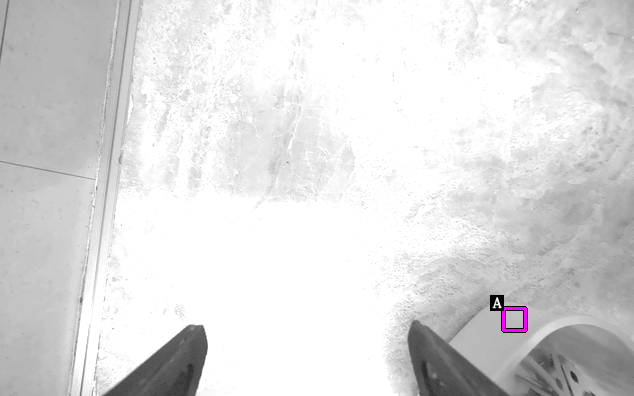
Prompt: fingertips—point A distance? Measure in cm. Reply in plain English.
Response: Distance from the claw tips to point A is estimated at 18.2 centimeters.

